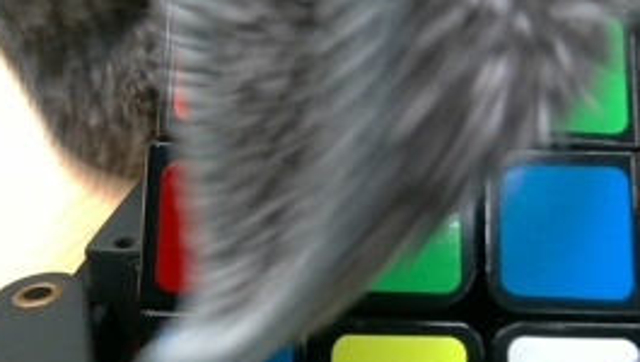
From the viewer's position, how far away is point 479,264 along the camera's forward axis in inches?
2.72

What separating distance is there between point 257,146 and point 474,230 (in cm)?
3.0

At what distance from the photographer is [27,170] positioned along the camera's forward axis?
0.239 m

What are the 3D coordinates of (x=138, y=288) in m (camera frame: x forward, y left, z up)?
(0.070, 0.025, -0.015)

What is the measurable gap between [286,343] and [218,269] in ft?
0.041

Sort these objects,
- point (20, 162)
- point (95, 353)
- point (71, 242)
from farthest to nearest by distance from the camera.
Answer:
1. point (20, 162)
2. point (71, 242)
3. point (95, 353)

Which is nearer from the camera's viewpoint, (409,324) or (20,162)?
(409,324)

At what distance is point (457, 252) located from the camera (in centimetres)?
6.9

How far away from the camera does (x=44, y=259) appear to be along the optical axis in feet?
0.672

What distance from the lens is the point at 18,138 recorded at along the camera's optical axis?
0.254 m

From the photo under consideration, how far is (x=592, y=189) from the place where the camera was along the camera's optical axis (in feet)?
0.229

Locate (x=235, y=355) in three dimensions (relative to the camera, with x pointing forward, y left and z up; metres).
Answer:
(0.064, 0.010, -0.022)

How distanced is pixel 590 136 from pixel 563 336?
26mm

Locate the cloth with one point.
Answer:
(361,102)

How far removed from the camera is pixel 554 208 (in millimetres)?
70

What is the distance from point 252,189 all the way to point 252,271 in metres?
0.010

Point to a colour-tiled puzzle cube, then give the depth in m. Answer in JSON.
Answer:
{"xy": [566, 232], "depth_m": 0.069}

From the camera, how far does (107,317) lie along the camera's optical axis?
0.241ft

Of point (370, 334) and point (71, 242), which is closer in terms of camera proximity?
point (370, 334)
